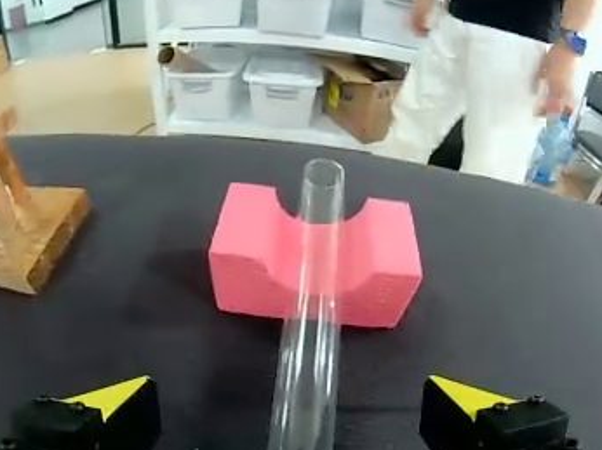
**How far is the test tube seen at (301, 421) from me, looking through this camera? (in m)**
The camera is 0.096 m from the test tube seen at (301, 421).

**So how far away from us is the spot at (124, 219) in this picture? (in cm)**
Around 19.1 cm.

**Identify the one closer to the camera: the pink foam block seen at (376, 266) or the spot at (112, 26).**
The pink foam block seen at (376, 266), I think.

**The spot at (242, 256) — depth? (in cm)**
About 13.1 cm from the camera.

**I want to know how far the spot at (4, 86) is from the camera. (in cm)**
236.4 cm or so.

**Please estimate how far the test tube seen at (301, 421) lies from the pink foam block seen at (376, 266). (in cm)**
About 6.1 cm, straight-line.

